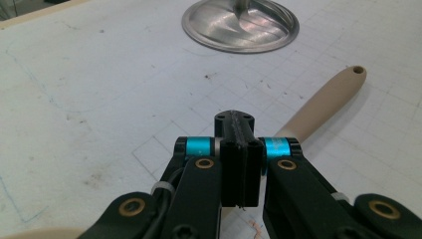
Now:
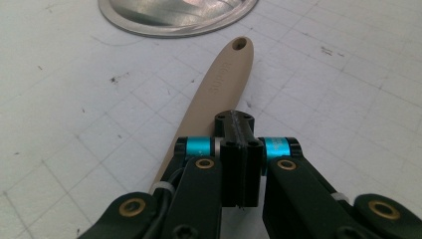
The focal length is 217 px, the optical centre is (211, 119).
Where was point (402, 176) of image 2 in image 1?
[404, 142]
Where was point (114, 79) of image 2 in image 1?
[207, 76]
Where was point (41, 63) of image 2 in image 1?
[152, 63]
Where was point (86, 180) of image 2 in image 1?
[203, 133]
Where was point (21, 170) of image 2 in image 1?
[159, 125]
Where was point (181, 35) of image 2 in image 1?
[248, 52]
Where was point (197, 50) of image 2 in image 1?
[260, 62]
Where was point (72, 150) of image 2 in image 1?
[189, 116]
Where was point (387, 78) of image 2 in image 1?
[392, 87]
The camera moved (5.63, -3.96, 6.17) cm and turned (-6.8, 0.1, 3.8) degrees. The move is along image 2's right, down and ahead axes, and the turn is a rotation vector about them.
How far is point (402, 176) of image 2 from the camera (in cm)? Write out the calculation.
In image 1: (404, 142)
Lens distortion: small
With the camera's turn undone = (404, 142) rotated by (6.8, -0.1, -3.8) degrees = (403, 103)
Parallax in y = 103 - 176 = -73 px
Pixels from centre = 103 - 119 = -16 px
Depth = (focal length * move down - pixels from centre * move ahead) / parallax = (217 * (-3.96) - (-16) * 6.17) / (-73) = (-859.32 - (-98.72)) / (-73) = -760.6 / (-73) = 10.4 cm
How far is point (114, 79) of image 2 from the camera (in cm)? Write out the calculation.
In image 1: (207, 76)
Lens distortion: small
With the camera's turn undone = (207, 76) rotated by (6.8, -0.1, -3.8) degrees = (203, 49)
Parallax in x = 203 - 114 = 89 px
Pixels from centre = 203 - 211 = -8 px
Depth = (focal length * move right - pixels from centre * move ahead) / parallax = (217 * 5.63 - (-8) * 6.17) / 89 = (1221.71 - (-49.36)) / 89 = 1271.07 / 89 = 14.3 cm
